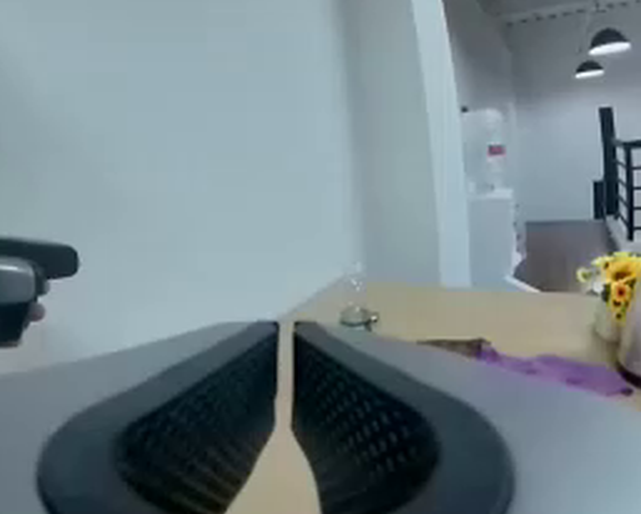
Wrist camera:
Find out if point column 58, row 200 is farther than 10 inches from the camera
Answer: Yes
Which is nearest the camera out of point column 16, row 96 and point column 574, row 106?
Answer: point column 16, row 96
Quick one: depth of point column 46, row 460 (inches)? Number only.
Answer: 1.9
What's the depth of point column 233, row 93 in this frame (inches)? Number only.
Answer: 34.0
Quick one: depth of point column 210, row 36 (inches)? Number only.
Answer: 30.5
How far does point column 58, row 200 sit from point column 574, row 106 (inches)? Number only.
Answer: 237.9
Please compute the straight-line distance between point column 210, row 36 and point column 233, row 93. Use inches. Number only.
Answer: 6.2
